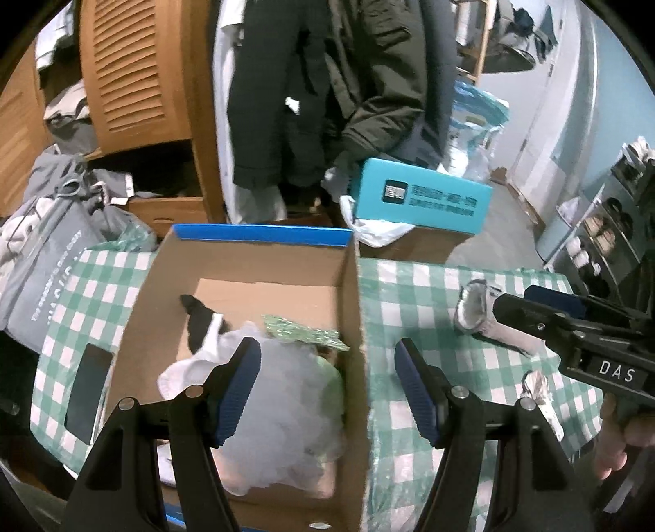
Check whether the camera can see a white plastic bag.
Answer:
Yes
What depth would a depth sensor at the camera report for the cardboard box at (246, 262)? Reply in plain English.
Answer:
Somewhere near 0.317 m.
Where in the image do you see a teal box, and how far from the camera (in meters)?
Answer:
(422, 197), 0.505 m
the depth at the point at (205, 281)? Reply in plain English.
Answer:
Depth: 0.349 m.
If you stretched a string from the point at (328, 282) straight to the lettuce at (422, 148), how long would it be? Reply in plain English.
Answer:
The camera can't see the lettuce from here.
